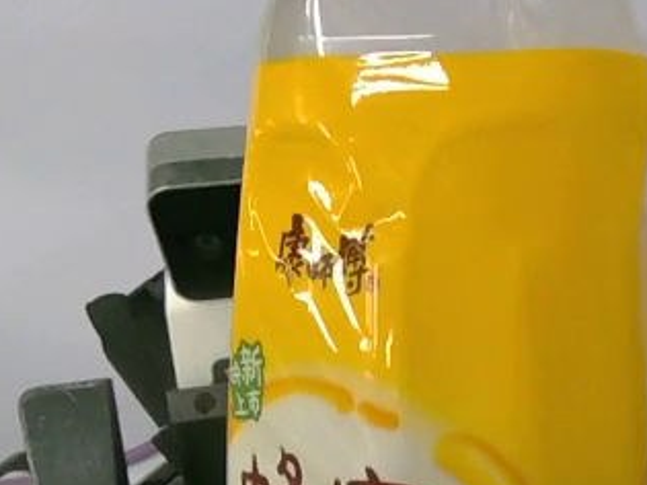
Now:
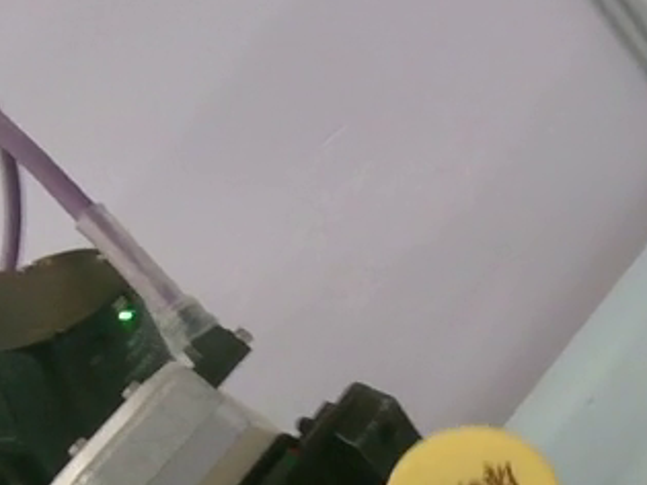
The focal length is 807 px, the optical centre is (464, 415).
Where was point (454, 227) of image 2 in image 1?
hidden
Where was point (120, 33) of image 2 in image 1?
hidden
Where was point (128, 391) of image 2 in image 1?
hidden
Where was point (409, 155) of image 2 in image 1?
hidden
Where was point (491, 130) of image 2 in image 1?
out of view
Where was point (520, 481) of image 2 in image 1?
moved
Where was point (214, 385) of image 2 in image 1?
moved
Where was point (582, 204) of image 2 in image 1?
out of view
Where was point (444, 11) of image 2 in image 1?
out of view
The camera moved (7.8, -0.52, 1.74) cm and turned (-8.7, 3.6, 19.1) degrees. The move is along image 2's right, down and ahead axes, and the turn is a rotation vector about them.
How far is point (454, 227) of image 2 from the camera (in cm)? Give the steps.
Match in image 1: hidden, so can't triangulate
Depth by eye ≈ 87.5 cm
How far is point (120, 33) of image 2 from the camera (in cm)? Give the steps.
Match in image 1: hidden, so can't triangulate
Depth by eye ≈ 70.8 cm
